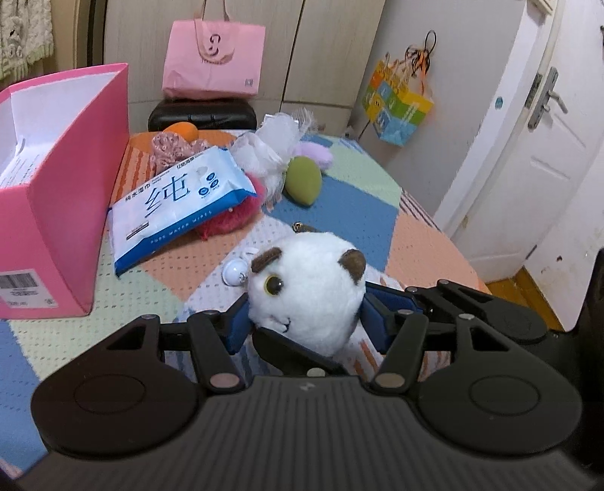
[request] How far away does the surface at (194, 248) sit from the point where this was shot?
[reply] 22.1 cm.
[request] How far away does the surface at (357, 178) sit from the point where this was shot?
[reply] 37.4 cm.
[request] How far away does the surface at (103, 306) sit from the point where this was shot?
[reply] 15.8 cm.
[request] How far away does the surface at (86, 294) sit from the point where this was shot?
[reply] 14.8 cm.
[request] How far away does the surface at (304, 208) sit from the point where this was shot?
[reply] 29.4 cm.
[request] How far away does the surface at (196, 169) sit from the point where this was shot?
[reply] 20.9 cm.
